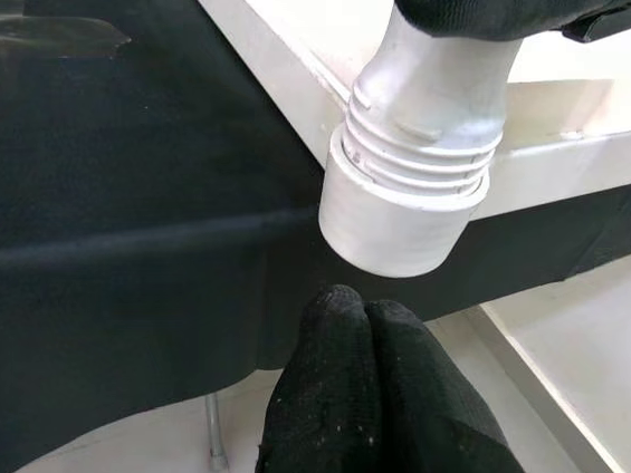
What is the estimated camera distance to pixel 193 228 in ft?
0.651

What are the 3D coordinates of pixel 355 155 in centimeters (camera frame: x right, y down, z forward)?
(1.2, -2.4, 13.5)

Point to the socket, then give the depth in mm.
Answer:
(404, 193), 131 mm

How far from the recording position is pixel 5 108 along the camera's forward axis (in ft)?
0.755

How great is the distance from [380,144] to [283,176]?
0.107 m

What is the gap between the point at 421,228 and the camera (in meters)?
0.137

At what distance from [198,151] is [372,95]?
13.4 cm

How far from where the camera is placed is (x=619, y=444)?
0.806 m

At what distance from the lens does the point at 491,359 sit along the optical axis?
1.010 metres

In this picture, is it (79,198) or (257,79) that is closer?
(79,198)

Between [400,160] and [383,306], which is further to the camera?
[400,160]

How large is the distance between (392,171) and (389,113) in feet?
0.055

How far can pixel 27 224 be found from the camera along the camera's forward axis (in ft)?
0.595

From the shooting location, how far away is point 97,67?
0.271 metres

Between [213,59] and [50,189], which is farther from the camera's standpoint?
[213,59]

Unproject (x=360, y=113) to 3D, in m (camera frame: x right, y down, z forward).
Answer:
(0.012, -0.034, 0.126)

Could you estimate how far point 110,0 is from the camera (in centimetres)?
33.5

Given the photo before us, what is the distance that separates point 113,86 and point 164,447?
0.759 m
